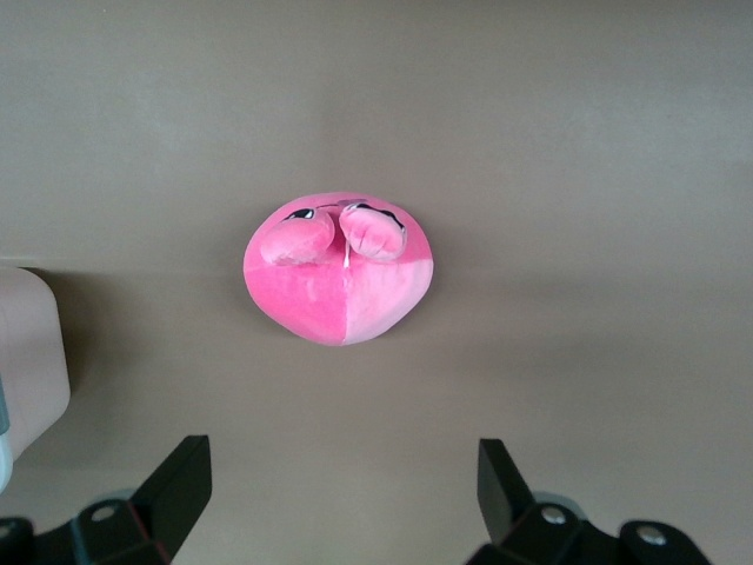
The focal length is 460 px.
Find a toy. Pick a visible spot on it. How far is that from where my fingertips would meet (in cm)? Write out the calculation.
Where the fingertips would meet: pixel (349, 450), depth ≈ 16.4 cm
Toy: pixel (338, 264), depth ≈ 38.4 cm
Ahead = object depth - fingertip depth = 38.4 - 16.4 = 22.0 cm
Right of the fingertips ≈ -2.4 cm
Down from the fingertips ≈ -7.7 cm
Straight-line distance = √(ahead² + right² + down²) = √(22.0² + (-2.4)² + (-7.7)²) = 23.4 cm
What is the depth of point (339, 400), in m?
0.57
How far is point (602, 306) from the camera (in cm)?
54.6
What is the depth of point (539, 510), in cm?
10.5
